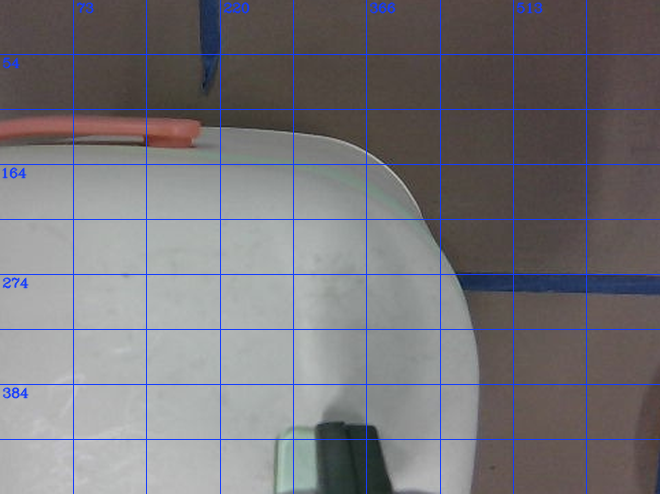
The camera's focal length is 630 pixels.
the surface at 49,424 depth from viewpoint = 15.9 centimetres
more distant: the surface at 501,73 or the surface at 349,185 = the surface at 501,73
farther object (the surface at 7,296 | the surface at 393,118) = the surface at 393,118
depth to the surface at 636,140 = 31.0 centimetres
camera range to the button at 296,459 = 15.8 centimetres
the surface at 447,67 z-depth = 30.7 centimetres
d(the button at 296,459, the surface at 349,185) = 7.0 centimetres
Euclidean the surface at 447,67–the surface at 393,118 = 3.5 centimetres
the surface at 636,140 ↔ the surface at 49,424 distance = 28.3 centimetres
